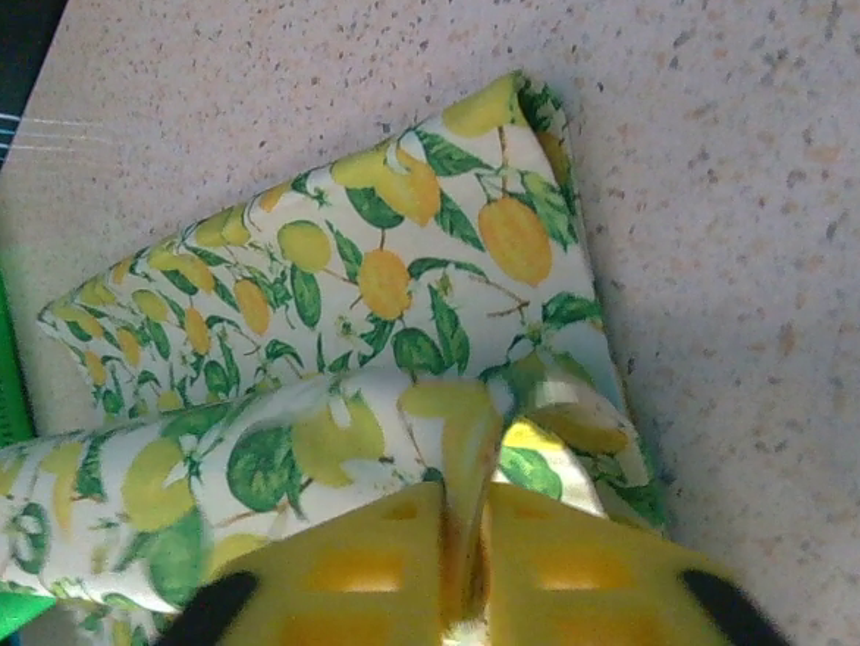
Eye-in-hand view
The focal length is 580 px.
**Question:** What left-right shift would put the TCP in line with the lemon-and-leaf cloth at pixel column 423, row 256, in inches?
**Answer:** Left by 0.5 inches.

**Question:** Report the lemon-and-leaf cloth's offset above or below the gripper's aim line in the end effector's frame. Answer in inches.
**Answer:** Up by 0.3 inches.

